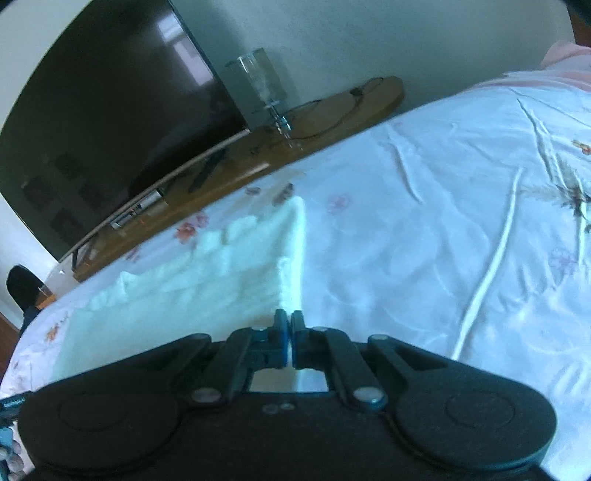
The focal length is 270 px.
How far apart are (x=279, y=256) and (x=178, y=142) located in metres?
0.704

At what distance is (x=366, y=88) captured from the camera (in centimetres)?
77.4

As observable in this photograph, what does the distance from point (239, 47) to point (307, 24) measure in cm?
24.2

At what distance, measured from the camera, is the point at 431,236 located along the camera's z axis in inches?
7.00

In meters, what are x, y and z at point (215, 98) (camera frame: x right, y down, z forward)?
(-0.202, -0.426, 0.672)

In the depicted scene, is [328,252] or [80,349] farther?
[80,349]

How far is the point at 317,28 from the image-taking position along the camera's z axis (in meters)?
0.705

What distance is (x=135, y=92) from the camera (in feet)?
2.051

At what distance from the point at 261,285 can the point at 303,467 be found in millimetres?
178

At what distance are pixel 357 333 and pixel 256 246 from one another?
0.131 meters

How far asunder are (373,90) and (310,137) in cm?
31.1

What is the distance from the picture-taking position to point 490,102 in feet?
0.851

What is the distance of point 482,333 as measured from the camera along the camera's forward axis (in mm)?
116

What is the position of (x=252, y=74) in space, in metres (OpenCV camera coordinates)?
(-0.112, -0.552, 0.733)

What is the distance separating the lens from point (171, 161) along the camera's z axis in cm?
79.0

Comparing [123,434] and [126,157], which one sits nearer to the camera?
[123,434]

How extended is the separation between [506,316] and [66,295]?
0.743 metres

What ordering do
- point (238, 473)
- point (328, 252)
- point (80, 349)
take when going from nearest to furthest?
point (238, 473) < point (328, 252) < point (80, 349)

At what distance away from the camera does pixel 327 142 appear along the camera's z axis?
0.616 meters

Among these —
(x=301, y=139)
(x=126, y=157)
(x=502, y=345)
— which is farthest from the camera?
(x=126, y=157)

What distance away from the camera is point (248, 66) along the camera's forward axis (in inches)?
28.06

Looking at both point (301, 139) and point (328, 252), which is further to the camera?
point (301, 139)

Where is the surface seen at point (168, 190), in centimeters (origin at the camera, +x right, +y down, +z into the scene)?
(-42.3, -21.8, 90.5)
